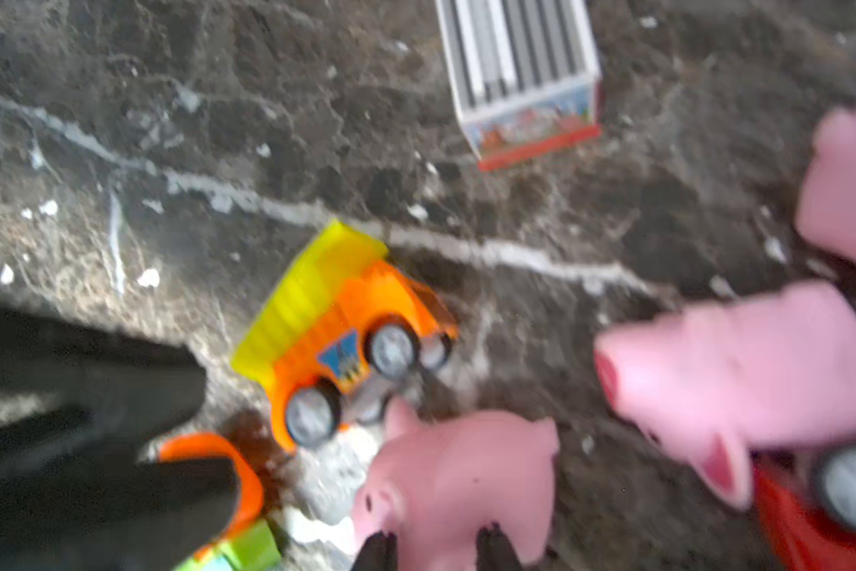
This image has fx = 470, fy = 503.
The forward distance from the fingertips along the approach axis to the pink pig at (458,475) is 6 mm.
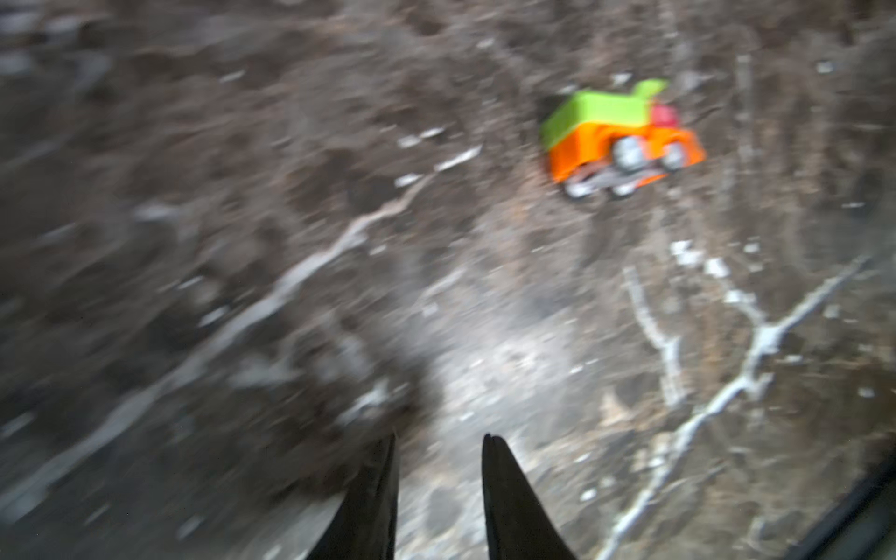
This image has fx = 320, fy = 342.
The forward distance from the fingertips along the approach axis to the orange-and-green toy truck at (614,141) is 54 mm.
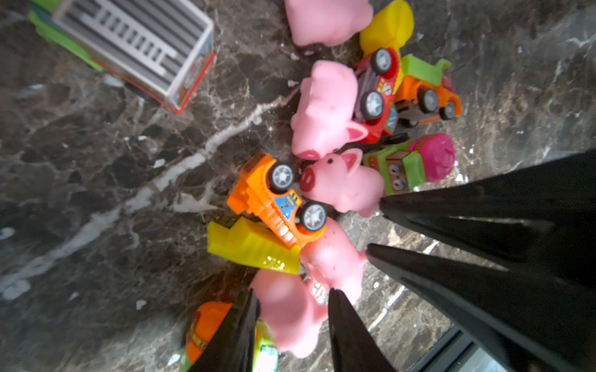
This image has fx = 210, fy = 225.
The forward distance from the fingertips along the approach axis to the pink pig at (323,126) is 31 mm.
